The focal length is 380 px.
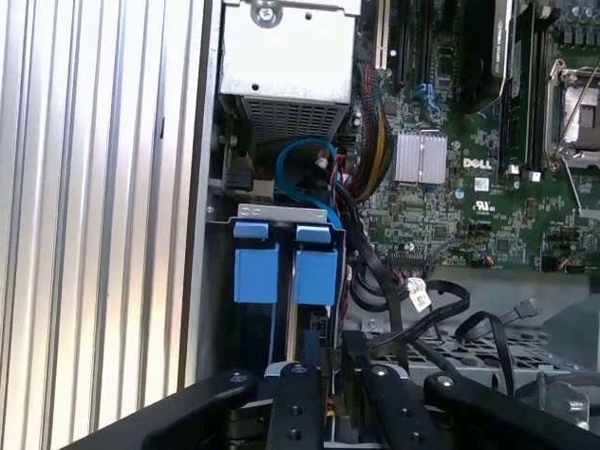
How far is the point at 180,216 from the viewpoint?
0.35 m

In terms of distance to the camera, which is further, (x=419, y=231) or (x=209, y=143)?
(x=419, y=231)

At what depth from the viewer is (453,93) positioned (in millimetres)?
329

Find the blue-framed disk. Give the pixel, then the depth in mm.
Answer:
(316, 272), 182 mm

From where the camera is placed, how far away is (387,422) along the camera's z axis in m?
0.08

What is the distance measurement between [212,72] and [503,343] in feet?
0.79

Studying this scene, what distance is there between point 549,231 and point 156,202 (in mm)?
357

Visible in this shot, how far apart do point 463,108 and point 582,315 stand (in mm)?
183

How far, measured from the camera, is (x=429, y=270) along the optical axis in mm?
324

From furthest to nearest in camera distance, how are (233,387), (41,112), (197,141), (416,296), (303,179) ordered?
(41,112) → (303,179) → (416,296) → (197,141) → (233,387)

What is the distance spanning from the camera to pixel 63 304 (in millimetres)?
336

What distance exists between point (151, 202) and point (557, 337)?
358 millimetres

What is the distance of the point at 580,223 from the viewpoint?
33.4cm

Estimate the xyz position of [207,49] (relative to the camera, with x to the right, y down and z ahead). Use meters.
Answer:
(-0.042, -0.080, 0.172)

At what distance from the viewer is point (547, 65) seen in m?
0.34

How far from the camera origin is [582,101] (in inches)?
13.10

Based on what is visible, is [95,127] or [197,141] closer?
[197,141]

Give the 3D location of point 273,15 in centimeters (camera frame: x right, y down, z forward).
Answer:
(-1.2, -9.9, 17.9)
